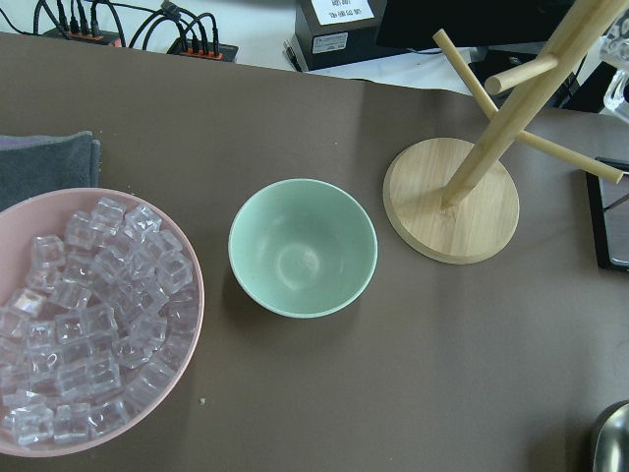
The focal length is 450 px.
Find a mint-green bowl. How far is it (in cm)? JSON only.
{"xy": [302, 238], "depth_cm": 45.8}
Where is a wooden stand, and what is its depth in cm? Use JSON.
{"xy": [448, 192], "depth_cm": 47.7}
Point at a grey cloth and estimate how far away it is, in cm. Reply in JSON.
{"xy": [37, 164], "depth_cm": 47.1}
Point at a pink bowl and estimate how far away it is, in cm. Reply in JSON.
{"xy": [42, 215], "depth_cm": 37.9}
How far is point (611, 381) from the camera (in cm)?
44.3
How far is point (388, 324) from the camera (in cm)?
44.7
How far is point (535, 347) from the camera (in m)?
0.45
